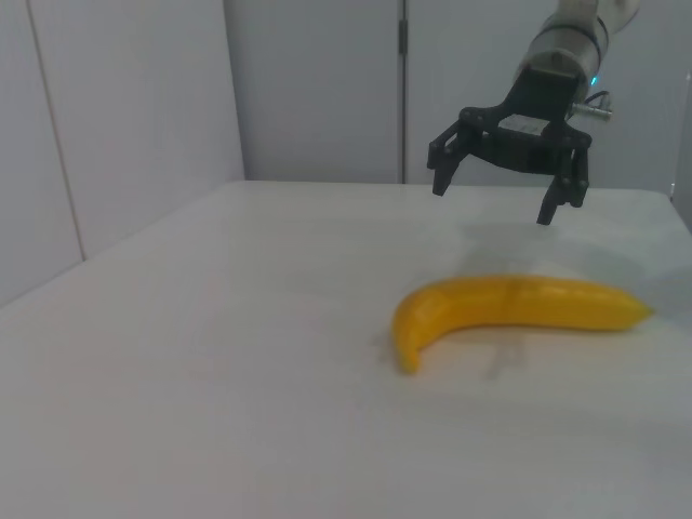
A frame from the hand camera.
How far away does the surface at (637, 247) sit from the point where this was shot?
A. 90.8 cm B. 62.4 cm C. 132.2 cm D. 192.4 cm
B
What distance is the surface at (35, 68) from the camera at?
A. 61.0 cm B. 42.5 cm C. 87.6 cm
A
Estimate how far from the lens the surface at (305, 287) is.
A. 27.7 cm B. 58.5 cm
B
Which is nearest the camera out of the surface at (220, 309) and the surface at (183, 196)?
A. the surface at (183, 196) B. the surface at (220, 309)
B
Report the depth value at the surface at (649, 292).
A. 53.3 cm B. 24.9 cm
A
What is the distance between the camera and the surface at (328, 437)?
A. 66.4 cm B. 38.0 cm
B
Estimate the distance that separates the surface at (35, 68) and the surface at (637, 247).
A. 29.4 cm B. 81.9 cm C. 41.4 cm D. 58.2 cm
D
